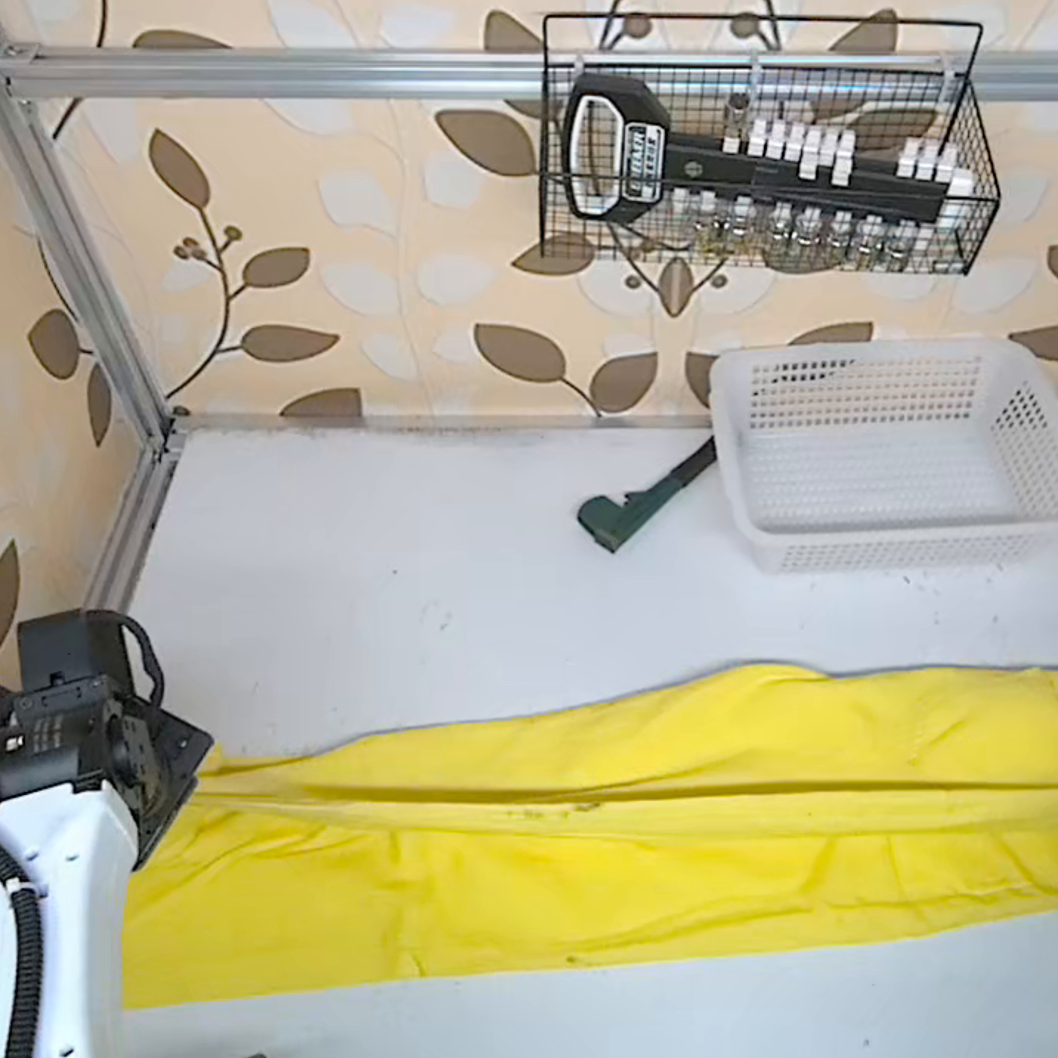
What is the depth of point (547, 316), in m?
1.154
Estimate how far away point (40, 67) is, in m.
0.930
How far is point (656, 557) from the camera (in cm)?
113.4
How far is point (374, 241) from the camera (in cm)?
108.5
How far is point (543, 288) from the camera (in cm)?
112.9
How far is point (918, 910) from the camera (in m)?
0.879
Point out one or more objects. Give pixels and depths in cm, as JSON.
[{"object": "black tool in basket", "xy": [625, 157], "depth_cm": 86.6}, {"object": "dark green pipe wrench", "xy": [609, 520], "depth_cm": 113.1}, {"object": "white plastic laundry basket", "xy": [893, 454], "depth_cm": 120.7}]
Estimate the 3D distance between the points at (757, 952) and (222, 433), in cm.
79.8
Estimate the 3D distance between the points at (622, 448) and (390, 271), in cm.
31.7
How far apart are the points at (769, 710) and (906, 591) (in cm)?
22.4
